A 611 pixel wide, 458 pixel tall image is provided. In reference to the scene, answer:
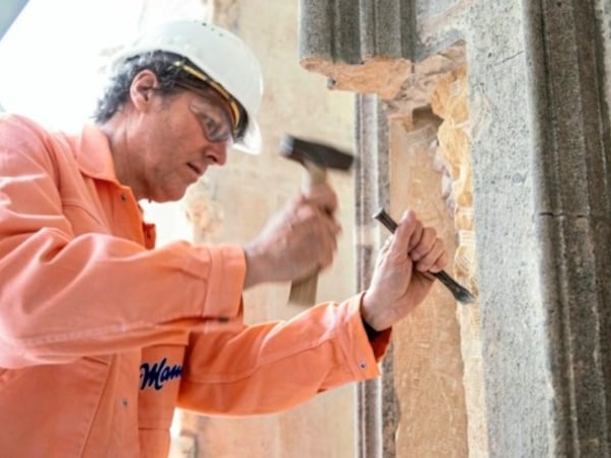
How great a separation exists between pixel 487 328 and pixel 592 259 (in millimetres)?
193

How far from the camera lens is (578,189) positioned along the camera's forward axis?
0.99m

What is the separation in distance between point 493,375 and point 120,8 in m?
3.38

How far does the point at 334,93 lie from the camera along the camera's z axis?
3.59 m

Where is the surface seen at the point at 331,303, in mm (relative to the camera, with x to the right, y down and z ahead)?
(63, 178, 1637)

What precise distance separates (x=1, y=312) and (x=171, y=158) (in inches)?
21.8

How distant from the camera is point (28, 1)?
3279 millimetres

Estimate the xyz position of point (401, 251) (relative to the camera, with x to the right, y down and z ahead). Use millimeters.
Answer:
(200, 47, 1416)

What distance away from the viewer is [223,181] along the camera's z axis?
3.21 m

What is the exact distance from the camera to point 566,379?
94 cm

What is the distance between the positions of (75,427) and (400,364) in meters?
0.85

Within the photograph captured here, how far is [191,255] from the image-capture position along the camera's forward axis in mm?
1083

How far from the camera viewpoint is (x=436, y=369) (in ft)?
5.88

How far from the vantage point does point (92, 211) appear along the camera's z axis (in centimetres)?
133

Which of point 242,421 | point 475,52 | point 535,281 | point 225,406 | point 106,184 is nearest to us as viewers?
point 535,281

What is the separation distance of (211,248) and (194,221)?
2.05 m

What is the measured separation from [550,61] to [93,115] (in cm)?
105

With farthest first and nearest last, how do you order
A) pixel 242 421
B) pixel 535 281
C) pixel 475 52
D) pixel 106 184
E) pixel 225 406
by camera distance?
1. pixel 242 421
2. pixel 225 406
3. pixel 106 184
4. pixel 475 52
5. pixel 535 281

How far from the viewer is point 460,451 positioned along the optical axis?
1.73m

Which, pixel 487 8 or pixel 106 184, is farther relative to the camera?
pixel 106 184

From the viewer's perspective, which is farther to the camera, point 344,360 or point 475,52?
point 344,360

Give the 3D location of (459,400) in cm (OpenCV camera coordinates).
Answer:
(40, 44, 175)

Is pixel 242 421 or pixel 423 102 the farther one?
pixel 242 421
